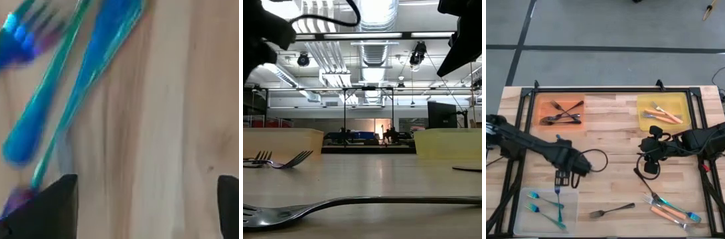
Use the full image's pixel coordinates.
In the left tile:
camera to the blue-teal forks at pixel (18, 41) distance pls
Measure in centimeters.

19.0 cm

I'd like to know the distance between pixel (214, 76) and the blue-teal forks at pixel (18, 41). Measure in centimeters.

10.5 cm

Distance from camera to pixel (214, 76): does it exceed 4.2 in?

yes

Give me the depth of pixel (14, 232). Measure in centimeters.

6.7 cm

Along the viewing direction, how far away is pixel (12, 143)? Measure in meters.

0.220 m

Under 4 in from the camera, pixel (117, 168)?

no

